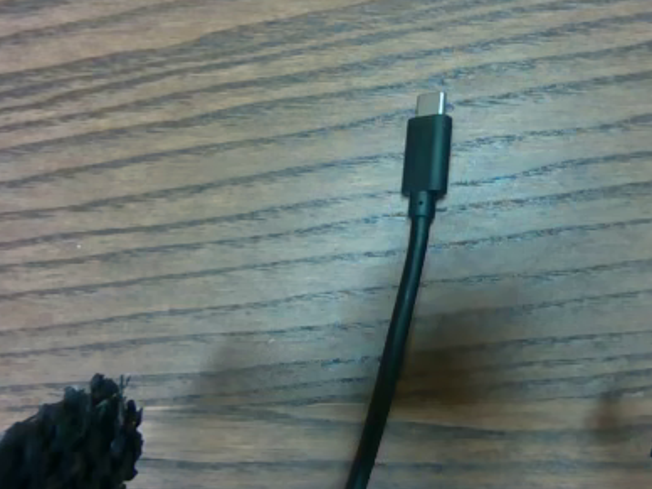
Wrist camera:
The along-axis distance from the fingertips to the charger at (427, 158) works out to 6.0 cm.
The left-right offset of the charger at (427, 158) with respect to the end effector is 0.4 cm to the right.
